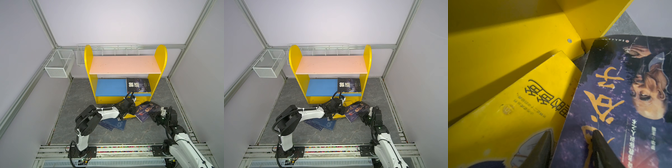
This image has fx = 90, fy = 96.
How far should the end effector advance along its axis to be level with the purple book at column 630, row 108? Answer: ~15 millimetres.
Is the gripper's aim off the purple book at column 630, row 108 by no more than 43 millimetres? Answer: Nope.
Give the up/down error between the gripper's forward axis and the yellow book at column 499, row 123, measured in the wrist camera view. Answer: 21 millimetres up.
